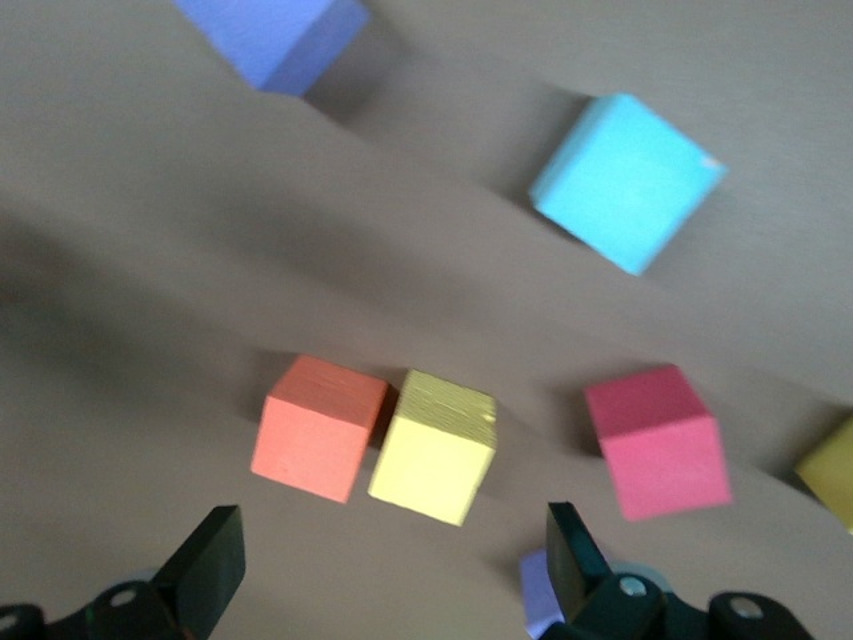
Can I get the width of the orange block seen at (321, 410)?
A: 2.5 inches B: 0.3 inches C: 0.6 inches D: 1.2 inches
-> A
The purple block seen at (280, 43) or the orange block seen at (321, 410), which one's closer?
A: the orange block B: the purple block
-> B
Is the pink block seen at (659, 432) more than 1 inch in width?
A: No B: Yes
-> B
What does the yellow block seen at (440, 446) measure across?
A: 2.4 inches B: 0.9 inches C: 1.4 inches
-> A
